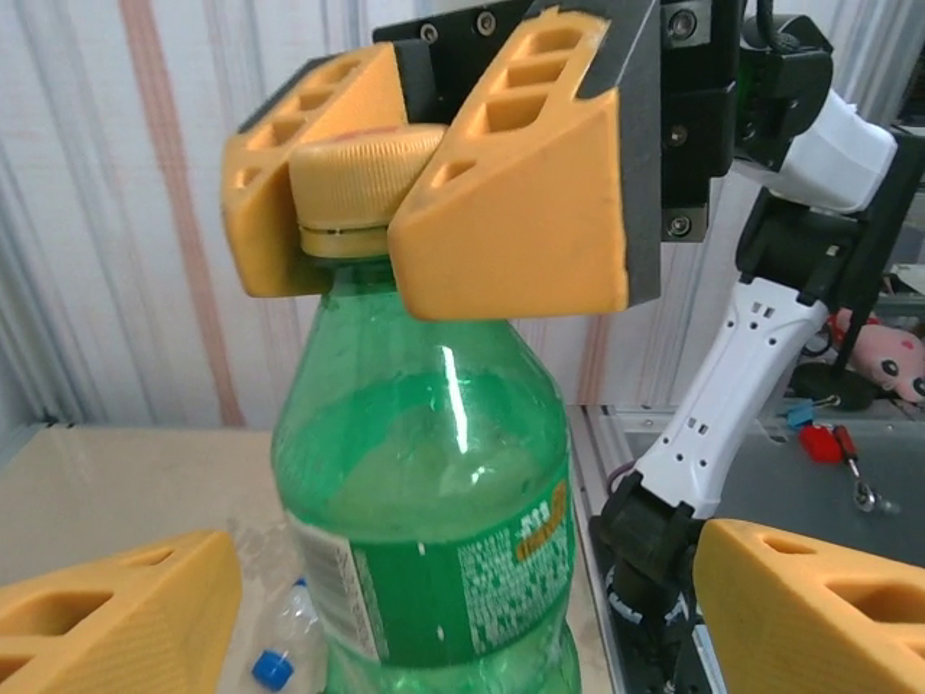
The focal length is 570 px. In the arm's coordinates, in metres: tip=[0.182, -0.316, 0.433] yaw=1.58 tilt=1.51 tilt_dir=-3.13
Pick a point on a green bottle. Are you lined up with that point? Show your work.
Green bottle: pixel (434, 535)
Going straight down, the gripper lands at: (461, 595)
Offset right in the image ≈ -0.005 m
Offset up in the image ≈ 0.004 m
Image right, in the arm's axes = (cos(yaw), sin(yaw)) = (cos(1.58), sin(1.58)) = (-0.009, 1.000)
Image up, in the arm's axes = (-sin(yaw), cos(yaw)) = (-1.000, -0.009)
Move = offset right × image right + offset up × image up = -0.005 × (-0.009, 1.000) + 0.004 × (-1.000, -0.009) = (-0.004, -0.005) m
Goal = tip + move = (0.182, -0.316) + (-0.004, -0.005) = (0.178, -0.321) m
Distance to move = √((-0.004)² + (-0.005)²) = 0.006 m
Lined up (within 0.02 m)? 0.006 < 0.02, so yes
